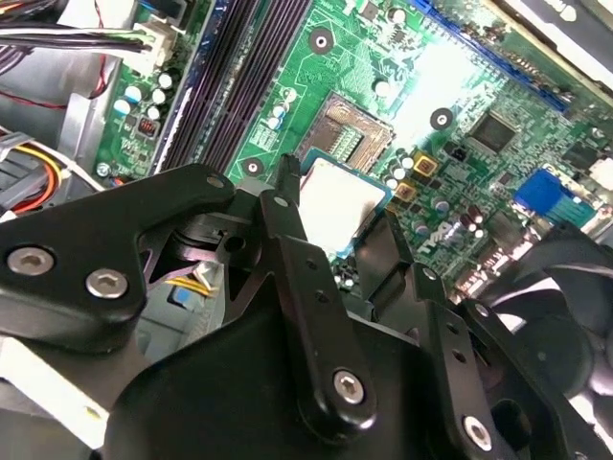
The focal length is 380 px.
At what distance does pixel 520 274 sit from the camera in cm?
18.9

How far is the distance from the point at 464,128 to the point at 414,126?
27mm

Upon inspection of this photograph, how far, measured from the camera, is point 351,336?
0.075 meters

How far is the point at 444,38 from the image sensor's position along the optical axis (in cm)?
18.1

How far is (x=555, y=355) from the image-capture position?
0.152m

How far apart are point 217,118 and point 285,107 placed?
3.6 cm

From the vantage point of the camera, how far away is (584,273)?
164mm

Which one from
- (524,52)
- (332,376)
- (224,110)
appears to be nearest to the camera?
(332,376)

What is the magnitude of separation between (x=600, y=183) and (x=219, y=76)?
0.201 m

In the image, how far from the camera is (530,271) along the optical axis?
186 mm

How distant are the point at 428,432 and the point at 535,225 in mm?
192

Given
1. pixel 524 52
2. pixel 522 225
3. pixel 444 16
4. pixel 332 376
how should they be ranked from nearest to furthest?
pixel 332 376 → pixel 524 52 → pixel 444 16 → pixel 522 225

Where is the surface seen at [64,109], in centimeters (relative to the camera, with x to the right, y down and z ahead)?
(-13.6, -6.6, 21.1)

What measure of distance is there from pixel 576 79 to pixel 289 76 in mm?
121

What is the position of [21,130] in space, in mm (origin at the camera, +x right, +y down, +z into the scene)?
(-163, -55, 216)

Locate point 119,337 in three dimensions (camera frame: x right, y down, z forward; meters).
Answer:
(-0.032, 0.019, 0.064)

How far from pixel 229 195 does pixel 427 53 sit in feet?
0.444

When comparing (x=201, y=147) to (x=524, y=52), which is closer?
(x=524, y=52)

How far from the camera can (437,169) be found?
217 mm

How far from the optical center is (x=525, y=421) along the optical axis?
3.65 inches

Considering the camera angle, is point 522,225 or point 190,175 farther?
point 522,225

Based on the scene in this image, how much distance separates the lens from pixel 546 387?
0.315ft
